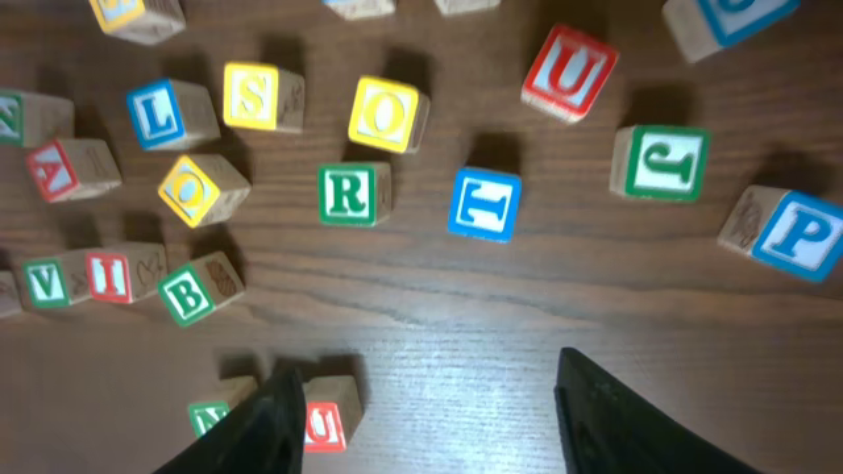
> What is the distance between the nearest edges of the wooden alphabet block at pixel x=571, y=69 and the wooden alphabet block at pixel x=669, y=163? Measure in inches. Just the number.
0.7
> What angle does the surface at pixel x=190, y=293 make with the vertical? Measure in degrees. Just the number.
90
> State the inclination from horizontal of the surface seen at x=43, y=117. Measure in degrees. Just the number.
89
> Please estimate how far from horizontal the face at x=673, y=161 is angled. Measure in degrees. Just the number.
0
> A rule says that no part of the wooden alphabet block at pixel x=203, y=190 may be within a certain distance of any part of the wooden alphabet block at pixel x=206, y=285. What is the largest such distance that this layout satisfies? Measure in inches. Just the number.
0.8
